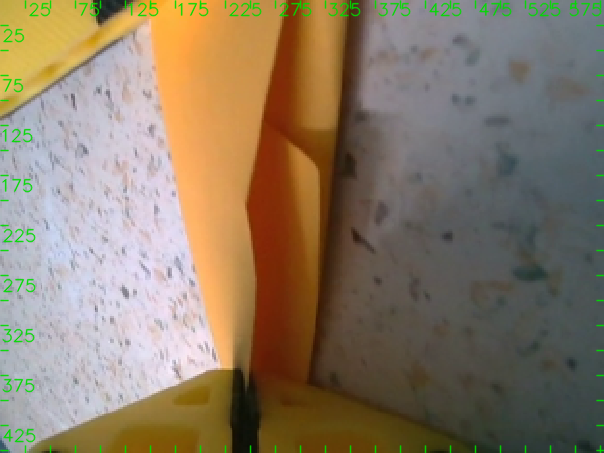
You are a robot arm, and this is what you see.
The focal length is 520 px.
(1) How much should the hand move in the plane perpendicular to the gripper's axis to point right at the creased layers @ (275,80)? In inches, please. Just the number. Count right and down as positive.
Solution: (+0.1, -2.2)
